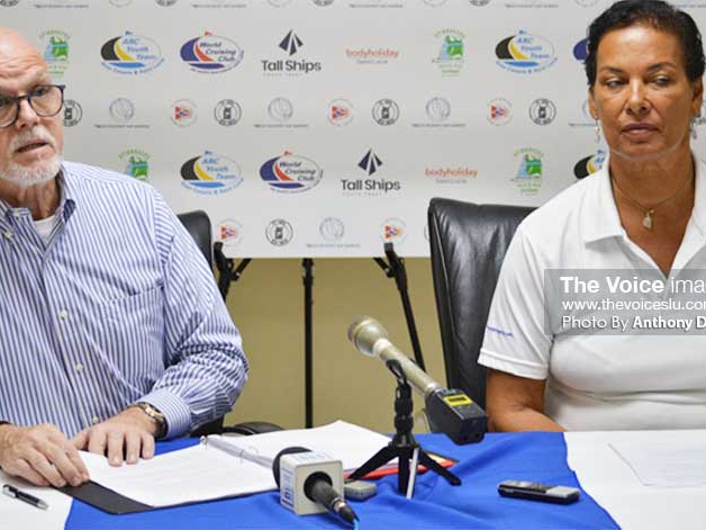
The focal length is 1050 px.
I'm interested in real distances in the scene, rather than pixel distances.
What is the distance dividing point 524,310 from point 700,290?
36cm

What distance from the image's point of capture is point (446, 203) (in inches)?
99.2

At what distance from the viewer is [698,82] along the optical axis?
2296 mm

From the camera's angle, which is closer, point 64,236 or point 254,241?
point 64,236

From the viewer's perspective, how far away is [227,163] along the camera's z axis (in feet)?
11.0

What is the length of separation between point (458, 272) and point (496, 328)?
250 millimetres

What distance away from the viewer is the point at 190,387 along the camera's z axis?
2.09 meters

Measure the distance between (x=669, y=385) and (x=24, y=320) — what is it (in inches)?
50.9

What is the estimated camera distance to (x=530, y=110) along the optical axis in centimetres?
338

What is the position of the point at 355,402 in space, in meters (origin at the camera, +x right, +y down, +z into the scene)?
(0.01, 0.51, 3.88)

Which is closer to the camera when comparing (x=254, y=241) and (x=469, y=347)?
(x=469, y=347)

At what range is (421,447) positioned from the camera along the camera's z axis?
1.53m

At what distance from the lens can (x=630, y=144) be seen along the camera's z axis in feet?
7.30

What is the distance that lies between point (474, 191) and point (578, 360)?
1.32 m

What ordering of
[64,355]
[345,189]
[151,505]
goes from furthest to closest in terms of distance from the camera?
[345,189], [64,355], [151,505]

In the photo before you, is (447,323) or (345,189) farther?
(345,189)

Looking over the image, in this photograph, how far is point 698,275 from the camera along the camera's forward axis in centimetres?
217

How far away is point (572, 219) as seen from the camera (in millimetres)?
2248

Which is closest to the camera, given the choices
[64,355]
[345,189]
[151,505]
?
[151,505]

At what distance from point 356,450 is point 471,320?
2.65ft

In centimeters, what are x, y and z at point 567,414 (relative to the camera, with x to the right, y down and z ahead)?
(44, 31, 218)

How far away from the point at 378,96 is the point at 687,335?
1509 millimetres

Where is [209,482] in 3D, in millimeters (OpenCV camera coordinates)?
(-207, 314, 1517)
